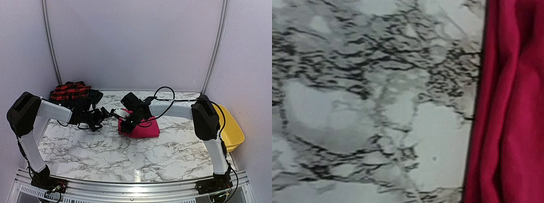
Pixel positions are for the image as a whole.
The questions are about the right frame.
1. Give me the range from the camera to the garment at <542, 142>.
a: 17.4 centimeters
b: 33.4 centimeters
a
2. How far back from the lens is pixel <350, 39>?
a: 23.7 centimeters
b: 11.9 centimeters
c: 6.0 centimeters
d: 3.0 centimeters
b
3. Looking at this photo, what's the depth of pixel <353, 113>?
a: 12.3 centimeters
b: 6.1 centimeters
a
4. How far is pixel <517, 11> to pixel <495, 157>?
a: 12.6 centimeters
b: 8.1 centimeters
b
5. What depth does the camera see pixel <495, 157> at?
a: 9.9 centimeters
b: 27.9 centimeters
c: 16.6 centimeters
c
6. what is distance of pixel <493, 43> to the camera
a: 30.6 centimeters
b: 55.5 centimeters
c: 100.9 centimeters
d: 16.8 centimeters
d
